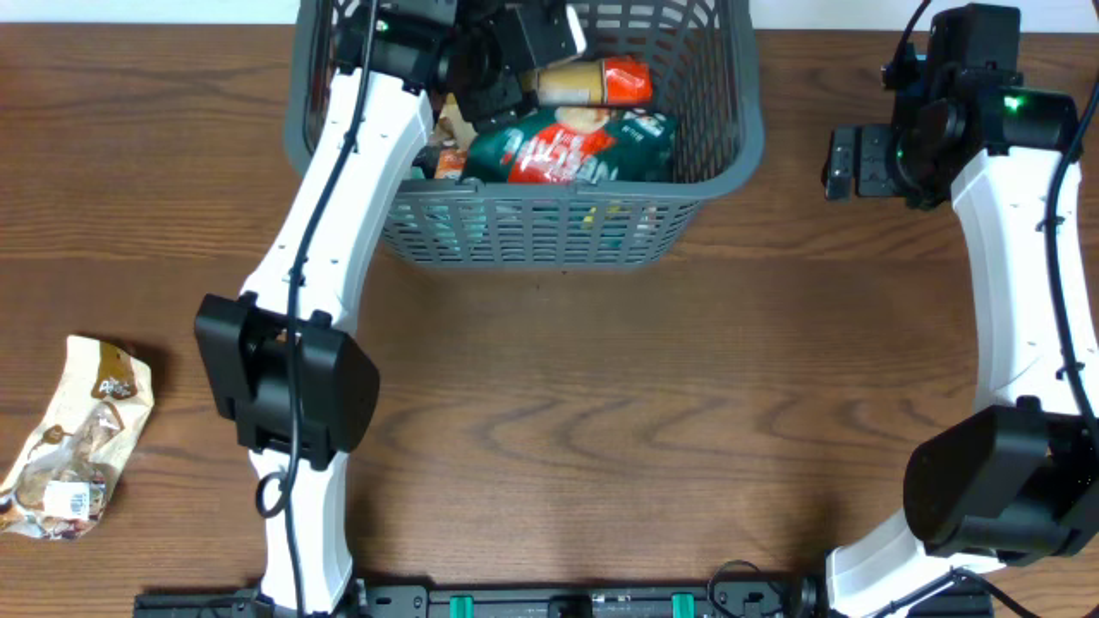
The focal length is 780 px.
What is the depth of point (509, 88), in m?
0.703
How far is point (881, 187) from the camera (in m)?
0.701
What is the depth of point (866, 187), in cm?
70.3
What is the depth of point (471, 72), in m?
0.648
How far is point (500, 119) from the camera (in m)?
0.735
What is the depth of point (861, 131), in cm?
70.2
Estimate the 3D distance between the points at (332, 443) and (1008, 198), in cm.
46.2
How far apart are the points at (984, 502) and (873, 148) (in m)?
0.358
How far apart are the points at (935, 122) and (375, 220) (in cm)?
39.4
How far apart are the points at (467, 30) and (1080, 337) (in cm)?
48.8
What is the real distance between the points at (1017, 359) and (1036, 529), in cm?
10.7
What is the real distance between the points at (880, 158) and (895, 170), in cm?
2.7
